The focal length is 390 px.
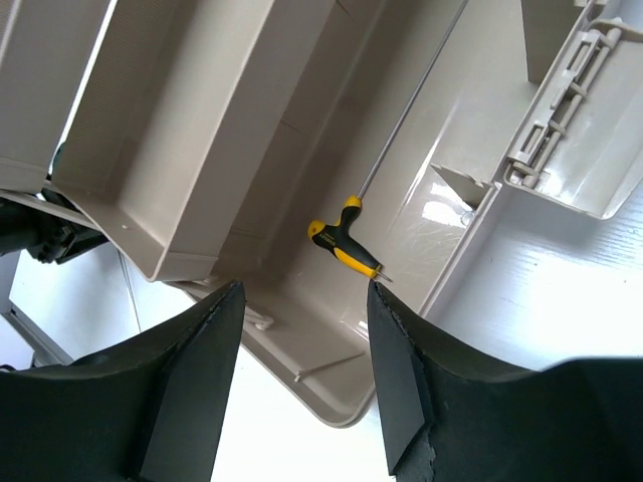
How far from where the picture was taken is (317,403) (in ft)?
0.791

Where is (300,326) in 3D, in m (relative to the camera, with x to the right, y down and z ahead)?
(-0.017, 0.066, 0.326)

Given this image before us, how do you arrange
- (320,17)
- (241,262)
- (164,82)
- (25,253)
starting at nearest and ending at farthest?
(320,17) < (164,82) < (241,262) < (25,253)

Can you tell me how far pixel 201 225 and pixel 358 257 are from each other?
0.466ft

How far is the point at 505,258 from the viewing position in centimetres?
28.9

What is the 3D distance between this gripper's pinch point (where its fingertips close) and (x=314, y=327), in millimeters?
193

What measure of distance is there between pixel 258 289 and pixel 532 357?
0.746 feet

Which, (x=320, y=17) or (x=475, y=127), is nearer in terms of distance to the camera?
(x=320, y=17)

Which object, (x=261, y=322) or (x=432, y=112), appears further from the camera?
(x=432, y=112)

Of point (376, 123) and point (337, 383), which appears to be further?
point (376, 123)

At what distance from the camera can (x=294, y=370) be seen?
26.1 cm

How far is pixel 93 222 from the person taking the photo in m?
0.282

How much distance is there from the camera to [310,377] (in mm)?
261

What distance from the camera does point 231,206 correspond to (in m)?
0.258

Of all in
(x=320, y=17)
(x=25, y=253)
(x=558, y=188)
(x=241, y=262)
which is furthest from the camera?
(x=25, y=253)

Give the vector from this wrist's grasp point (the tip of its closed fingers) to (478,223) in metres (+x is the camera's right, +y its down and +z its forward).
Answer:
(0.086, -0.029, 0.050)

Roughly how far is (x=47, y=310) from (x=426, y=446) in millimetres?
745

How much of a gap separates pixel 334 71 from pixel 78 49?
0.667ft

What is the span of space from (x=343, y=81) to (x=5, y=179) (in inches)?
11.08

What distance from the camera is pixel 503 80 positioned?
0.987 feet

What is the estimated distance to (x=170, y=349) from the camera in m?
0.082

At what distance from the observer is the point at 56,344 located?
2.020ft

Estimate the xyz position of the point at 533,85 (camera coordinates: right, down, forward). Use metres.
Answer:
(0.158, -0.120, 0.289)

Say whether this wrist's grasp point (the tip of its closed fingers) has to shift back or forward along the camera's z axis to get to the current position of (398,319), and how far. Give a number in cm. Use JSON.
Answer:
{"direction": "back", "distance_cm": 4.5}

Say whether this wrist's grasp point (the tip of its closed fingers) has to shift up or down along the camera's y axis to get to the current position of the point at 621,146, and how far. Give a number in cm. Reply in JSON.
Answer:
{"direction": "up", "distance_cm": 6.4}

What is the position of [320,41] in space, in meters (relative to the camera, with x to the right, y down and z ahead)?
(-0.001, -0.178, 0.339)

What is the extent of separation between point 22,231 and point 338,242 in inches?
14.42
